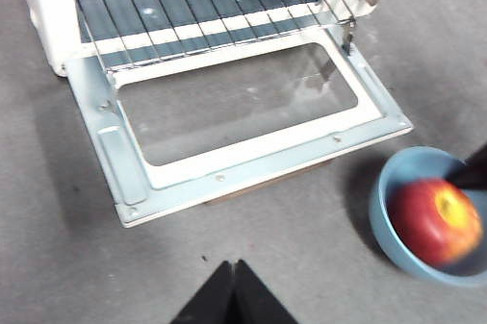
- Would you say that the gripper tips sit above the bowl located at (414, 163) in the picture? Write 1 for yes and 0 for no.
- 0
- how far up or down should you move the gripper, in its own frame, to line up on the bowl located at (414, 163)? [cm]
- Down 7.2 cm
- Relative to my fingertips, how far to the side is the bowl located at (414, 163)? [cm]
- Right 17.0 cm
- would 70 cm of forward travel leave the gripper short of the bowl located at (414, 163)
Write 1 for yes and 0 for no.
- 0
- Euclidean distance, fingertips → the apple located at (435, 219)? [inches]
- 11.3 in
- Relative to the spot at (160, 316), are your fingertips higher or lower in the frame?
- Higher
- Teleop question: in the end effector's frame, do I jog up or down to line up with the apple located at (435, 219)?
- Down
